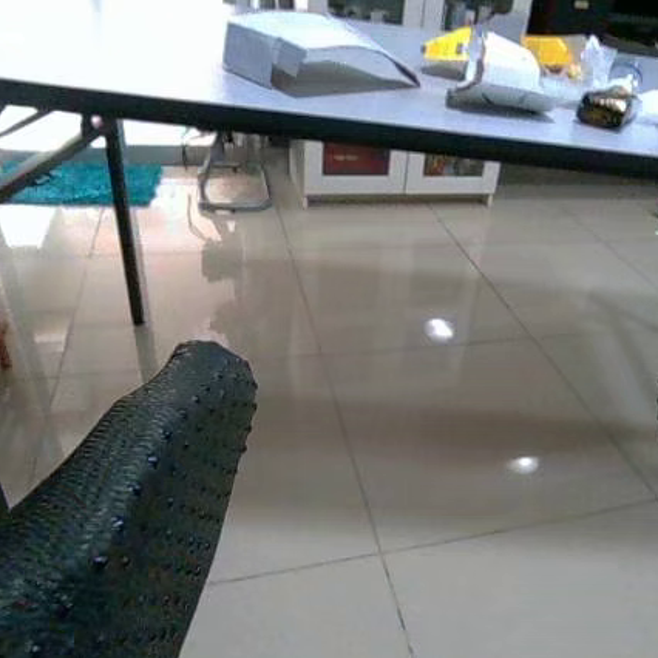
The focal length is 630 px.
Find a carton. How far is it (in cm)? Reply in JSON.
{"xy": [305, 50], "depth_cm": 60.0}
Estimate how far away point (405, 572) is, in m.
0.956
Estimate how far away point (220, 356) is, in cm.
9.9
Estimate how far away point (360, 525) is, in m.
1.018
